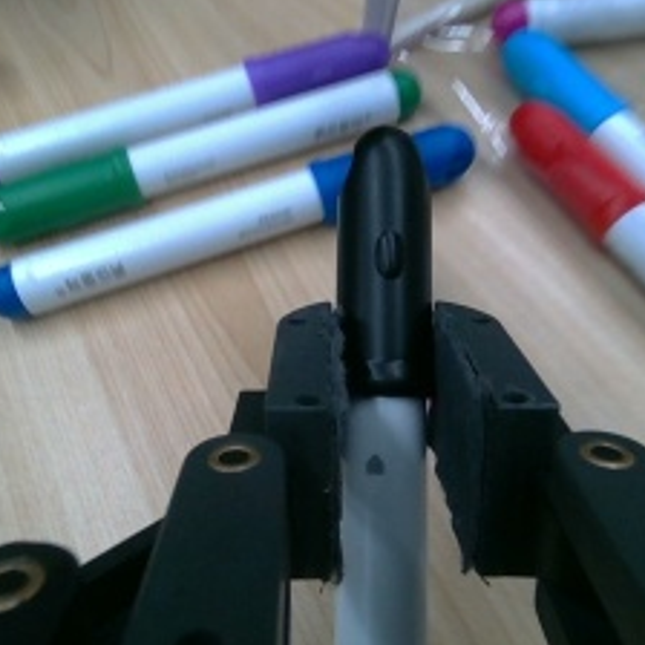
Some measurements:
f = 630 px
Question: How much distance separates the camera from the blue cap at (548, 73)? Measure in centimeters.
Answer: 18.2 centimeters

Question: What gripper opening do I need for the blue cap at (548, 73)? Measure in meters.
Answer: 0.015 meters

